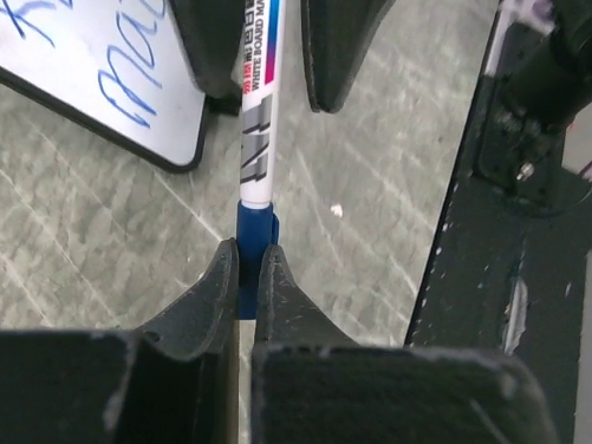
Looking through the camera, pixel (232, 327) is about 8.2 cm away.
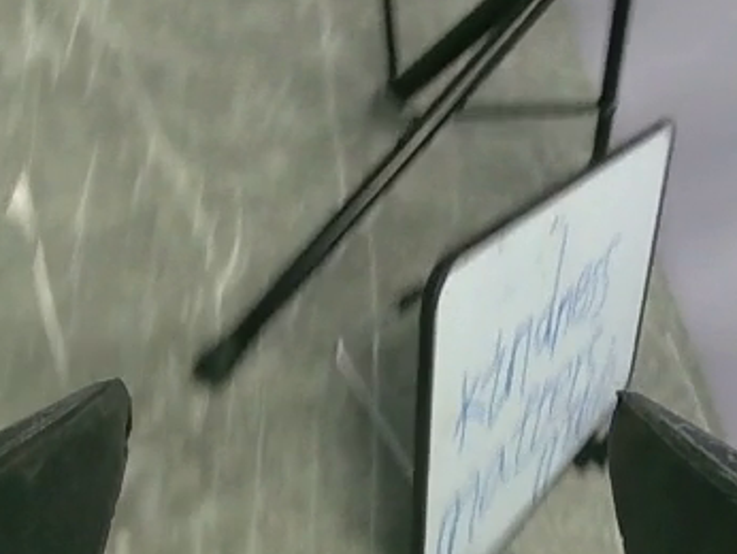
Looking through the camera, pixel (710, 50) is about 79.8 cm away.
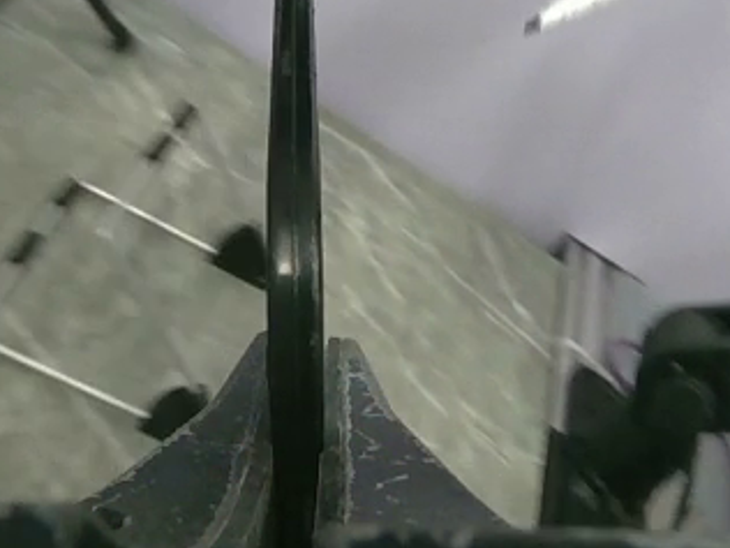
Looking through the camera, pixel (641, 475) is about 61.9 cm away.
